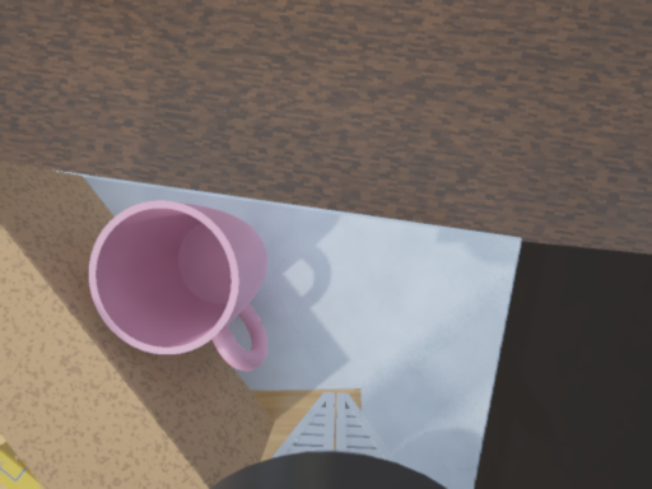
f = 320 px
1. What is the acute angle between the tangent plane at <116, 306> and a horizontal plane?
approx. 90 deg
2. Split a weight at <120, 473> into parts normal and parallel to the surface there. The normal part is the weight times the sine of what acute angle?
approx. 90 deg
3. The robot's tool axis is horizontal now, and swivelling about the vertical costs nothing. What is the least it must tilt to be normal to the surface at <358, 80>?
approx. 90 deg
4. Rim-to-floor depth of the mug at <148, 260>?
approx. 7.0 cm
